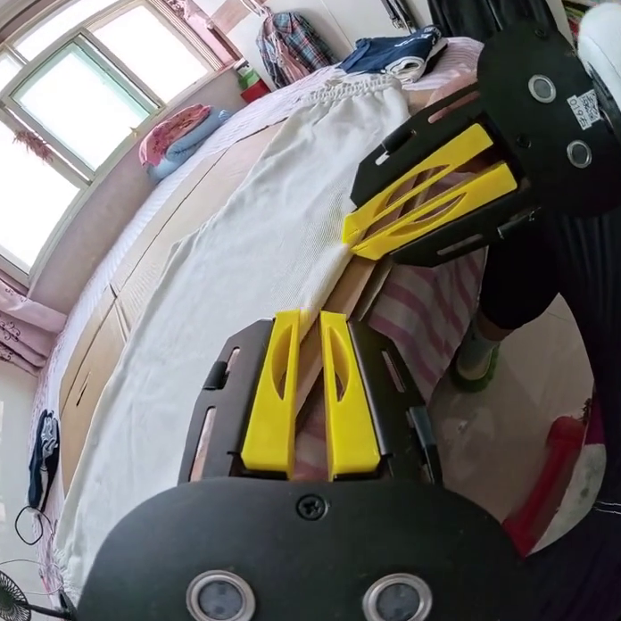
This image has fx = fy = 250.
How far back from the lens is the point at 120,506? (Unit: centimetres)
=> Looks like 22.7 centimetres.
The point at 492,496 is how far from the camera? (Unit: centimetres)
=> That's 50.9 centimetres.
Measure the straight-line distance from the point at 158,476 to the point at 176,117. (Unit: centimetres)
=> ~244.8 centimetres
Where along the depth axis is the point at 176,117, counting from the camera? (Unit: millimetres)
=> Somewhere near 1555 millimetres.
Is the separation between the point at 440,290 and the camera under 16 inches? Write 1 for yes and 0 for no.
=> 1
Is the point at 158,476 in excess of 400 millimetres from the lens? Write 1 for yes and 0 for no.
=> 0
